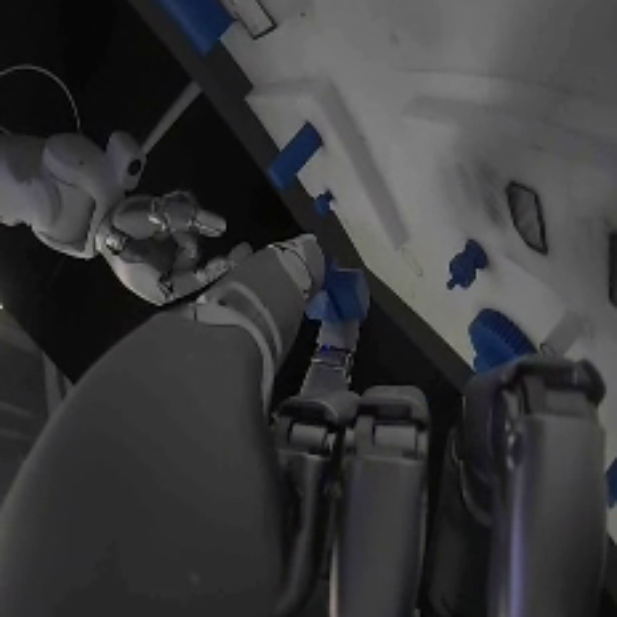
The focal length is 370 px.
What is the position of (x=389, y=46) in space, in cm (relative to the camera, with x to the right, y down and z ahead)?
(2.9, -6.7, 10.8)

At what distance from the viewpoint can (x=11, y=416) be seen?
72.08 inches

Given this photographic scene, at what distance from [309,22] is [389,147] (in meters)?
0.06

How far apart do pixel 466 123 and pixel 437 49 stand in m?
0.02

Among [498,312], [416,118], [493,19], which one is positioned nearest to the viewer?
[493,19]

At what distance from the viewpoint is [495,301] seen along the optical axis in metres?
0.17

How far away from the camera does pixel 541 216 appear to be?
96mm

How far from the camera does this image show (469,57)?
82mm

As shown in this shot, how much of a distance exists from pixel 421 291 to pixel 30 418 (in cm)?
267.4

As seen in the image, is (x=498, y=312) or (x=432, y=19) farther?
(x=498, y=312)

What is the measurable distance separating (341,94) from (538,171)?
0.11 m

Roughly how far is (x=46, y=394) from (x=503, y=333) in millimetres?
2850

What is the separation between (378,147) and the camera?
6.99 inches

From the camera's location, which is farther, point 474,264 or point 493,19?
point 474,264

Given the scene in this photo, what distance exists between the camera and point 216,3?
0.607 feet

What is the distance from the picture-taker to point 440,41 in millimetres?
86

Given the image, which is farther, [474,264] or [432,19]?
[474,264]

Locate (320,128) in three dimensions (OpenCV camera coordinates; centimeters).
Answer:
(0.9, -8.2, 20.1)

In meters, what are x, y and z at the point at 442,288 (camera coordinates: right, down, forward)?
(0.087, -0.011, 0.232)

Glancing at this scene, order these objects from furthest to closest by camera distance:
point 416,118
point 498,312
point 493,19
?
1. point 498,312
2. point 416,118
3. point 493,19

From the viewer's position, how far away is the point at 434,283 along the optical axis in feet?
0.78

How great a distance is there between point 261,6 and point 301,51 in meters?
0.05

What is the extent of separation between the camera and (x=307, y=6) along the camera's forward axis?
13.3 centimetres
